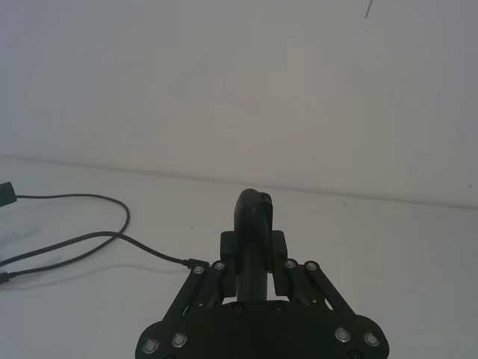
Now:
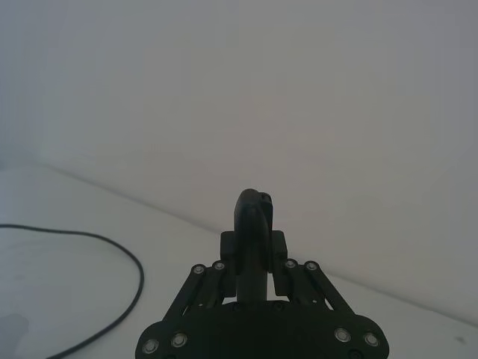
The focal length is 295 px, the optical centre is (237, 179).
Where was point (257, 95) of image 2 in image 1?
[198, 61]
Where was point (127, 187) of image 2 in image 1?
[99, 151]
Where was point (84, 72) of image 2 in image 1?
[47, 54]
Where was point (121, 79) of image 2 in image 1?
[84, 58]
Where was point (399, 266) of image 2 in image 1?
[310, 170]
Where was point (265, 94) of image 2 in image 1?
[204, 60]
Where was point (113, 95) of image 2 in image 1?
[77, 72]
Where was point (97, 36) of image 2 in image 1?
[56, 22]
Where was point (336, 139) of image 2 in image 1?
[257, 87]
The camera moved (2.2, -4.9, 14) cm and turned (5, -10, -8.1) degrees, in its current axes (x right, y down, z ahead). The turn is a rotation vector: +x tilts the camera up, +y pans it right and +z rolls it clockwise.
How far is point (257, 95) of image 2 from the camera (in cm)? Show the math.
Same point in image 1: (198, 61)
Lens distortion: small
Corrected for the turn = (198, 61) rotated by (-5, 10, 8.1) degrees = (265, 90)
Shift in x = 265 - 257 = 8 px, too small to triangulate
Depth: about 33.6 cm
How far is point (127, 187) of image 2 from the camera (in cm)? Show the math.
Same point in image 1: (99, 151)
Lens distortion: small
Corrected for the turn = (99, 151) rotated by (-5, 10, 8.1) degrees = (161, 163)
Shift in x = 161 - 127 = 34 px
Pixels from centre = 161 - 237 = -76 px
Depth = (focal length * move right - pixels from centre * move ahead) / shift = (295 * 2.2 - (-76) * 14) / 34 = (649 - (-1064)) / 34 = 1713 / 34 = 50.4 cm
